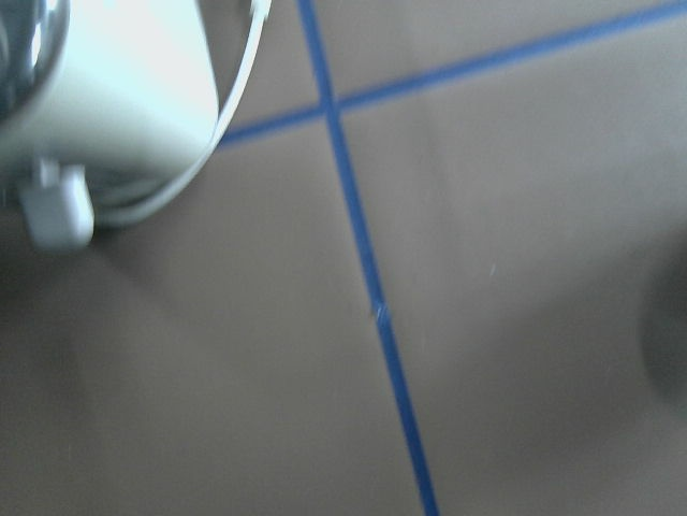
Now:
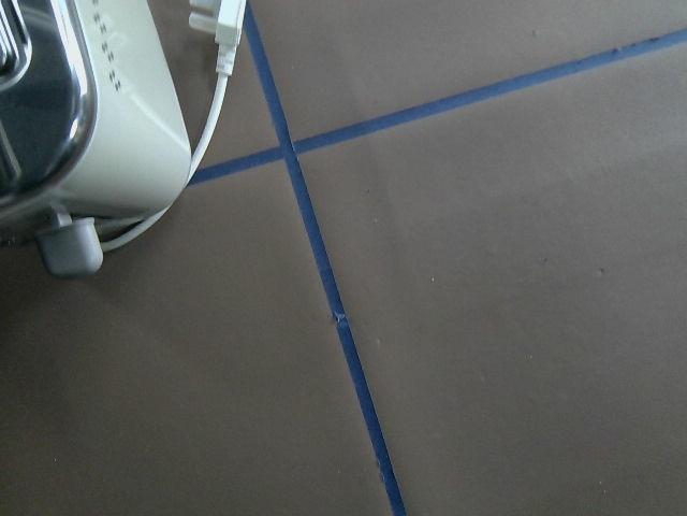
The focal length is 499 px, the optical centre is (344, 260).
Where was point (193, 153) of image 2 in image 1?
[221, 109]
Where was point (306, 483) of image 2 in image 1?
[335, 491]
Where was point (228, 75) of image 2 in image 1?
[264, 16]
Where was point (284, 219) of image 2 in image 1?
[323, 190]
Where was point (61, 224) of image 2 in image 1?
[45, 176]
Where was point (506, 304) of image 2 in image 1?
[583, 301]
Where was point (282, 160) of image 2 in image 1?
[323, 122]
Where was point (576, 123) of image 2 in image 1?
[686, 81]
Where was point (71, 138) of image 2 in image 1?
[34, 63]
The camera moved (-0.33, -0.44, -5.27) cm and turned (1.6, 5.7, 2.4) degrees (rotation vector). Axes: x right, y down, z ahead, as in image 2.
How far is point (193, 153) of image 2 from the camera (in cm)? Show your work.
Match in image 1: (221, 109)
Lens distortion: small
With the camera's turn undone = (221, 109) rotated by (-1.6, -5.7, -2.4) degrees = (162, 126)
Disparity in x = 162 - 193 = -31 px
Pixels from centre = 162 - 344 = -182 px
Depth = (focal length · move right - pixels from centre · move ahead) / disparity = (499 · (-0.33) - (-182) · (-5.27)) / (-31) = (-164.67 - 959.14) / (-31) = -1123.81 / (-31) = 36.3 cm
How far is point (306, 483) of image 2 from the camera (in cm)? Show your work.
Match in image 1: (335, 491)
Lens distortion: small
With the camera's turn undone = (335, 491) rotated by (-1.6, -5.7, -2.4) degrees = (295, 511)
Disparity in y = 511 - 483 = 28 px
Pixels from centre = 511 - 260 = 251 px
Depth = (focal length · move down - pixels from centre · move ahead) / disparity = (499 · (-0.44) - 251 · (-5.27)) / 28 = (-219.56 - (-1322.77)) / 28 = 1103.21 / 28 = 39.4 cm
